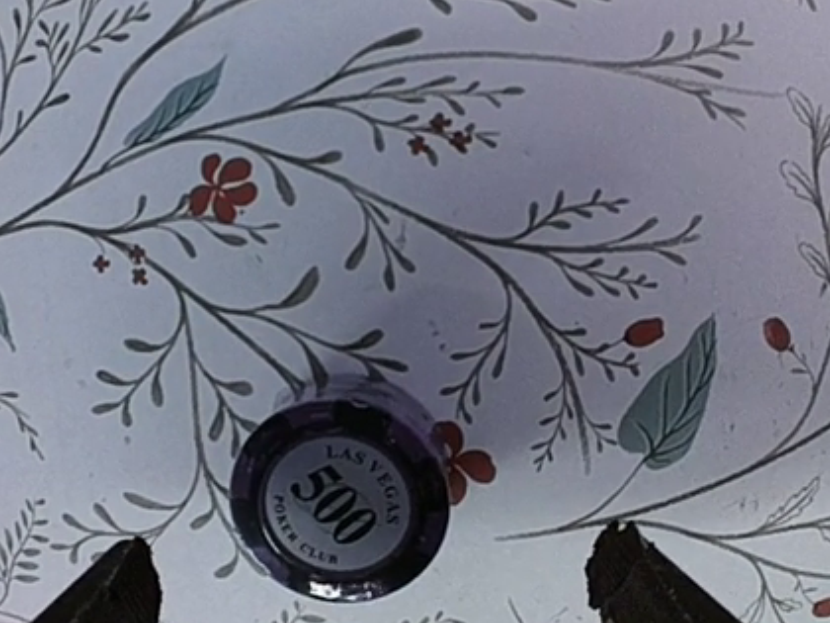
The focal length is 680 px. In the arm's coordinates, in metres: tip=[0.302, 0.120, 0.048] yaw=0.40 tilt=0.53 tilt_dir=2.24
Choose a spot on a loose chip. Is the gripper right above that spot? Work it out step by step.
Loose chip: pixel (338, 493)
Going straight down, the gripper lands at: (391, 533)
Error right in the picture ≈ -0.009 m
Error up in the picture ≈ 0.008 m
Picture right, in the arm's axes = (cos(yaw), sin(yaw)) = (cos(0.40), sin(0.40)) = (0.921, 0.389)
Picture up, in the arm's axes = (-sin(yaw), cos(yaw)) = (-0.389, 0.921)
Move = error right × picture right + error up × picture up = -0.009 × (0.921, 0.389) + 0.008 × (-0.389, 0.921) = (-0.011, 0.004) m
Target = tip + move = (0.302, 0.120) + (-0.011, 0.004) = (0.291, 0.124) m
Length of the move = √((-0.011)² + 0.004²) = 0.012 m
Lined up (within 0.02 m)? 0.012 < 0.02, so yes
